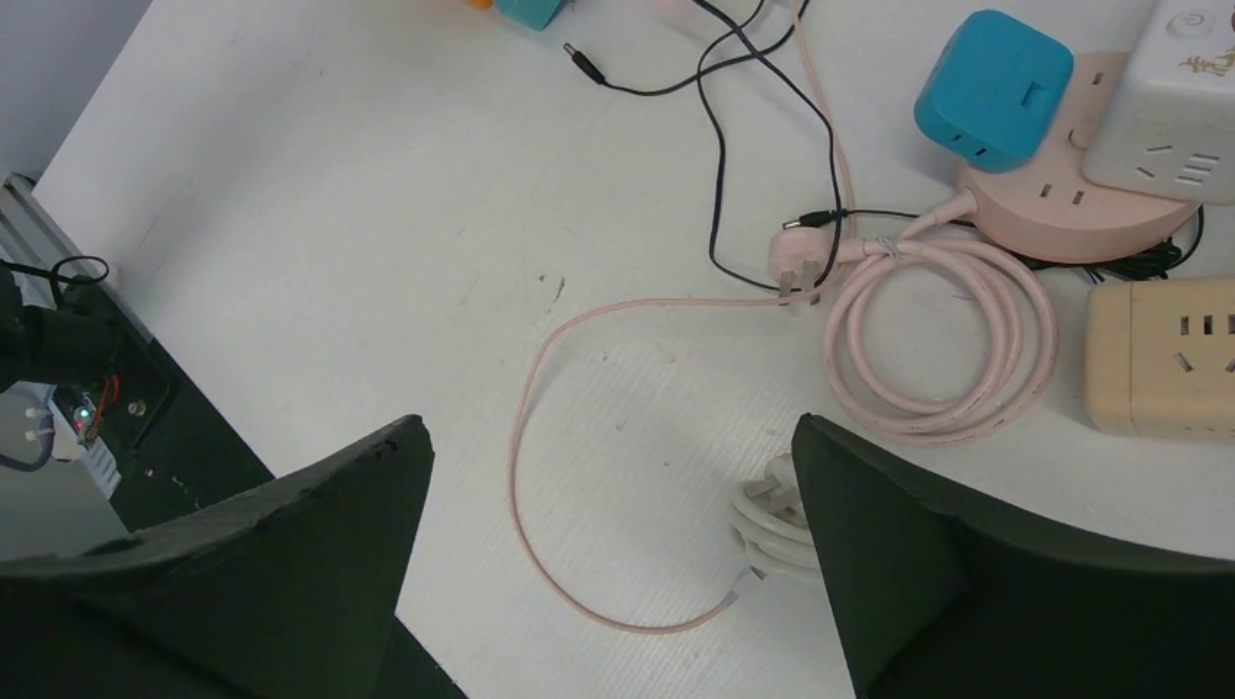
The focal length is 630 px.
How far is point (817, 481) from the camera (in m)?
0.13
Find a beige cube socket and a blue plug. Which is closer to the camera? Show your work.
Beige cube socket: at (1159, 338), depth ≈ 23.7 cm
Blue plug: at (996, 83), depth ≈ 28.2 cm
Compare the depths: 23.7 < 28.2
Closer: beige cube socket
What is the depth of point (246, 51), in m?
0.58
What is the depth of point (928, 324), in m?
0.32
